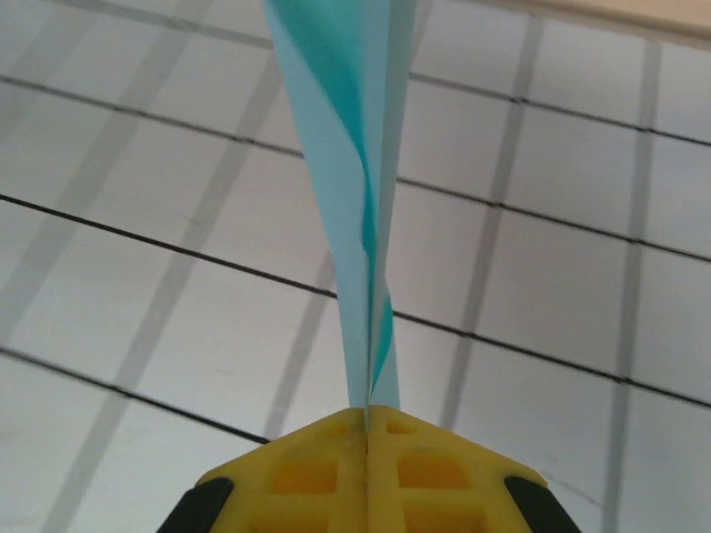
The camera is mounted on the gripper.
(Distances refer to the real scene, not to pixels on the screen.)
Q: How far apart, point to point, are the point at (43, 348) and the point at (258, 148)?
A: 20.0 cm
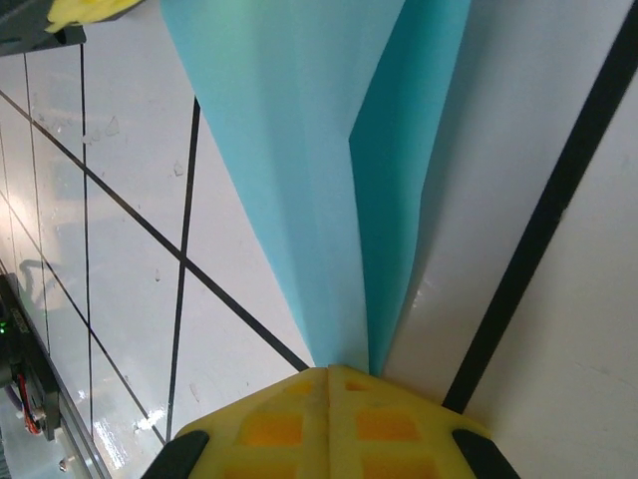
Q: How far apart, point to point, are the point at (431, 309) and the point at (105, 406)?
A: 24.3 cm
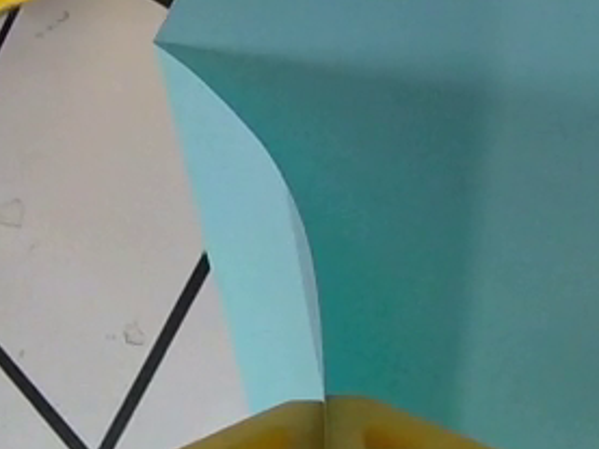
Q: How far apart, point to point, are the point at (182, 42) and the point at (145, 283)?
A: 6.7 cm
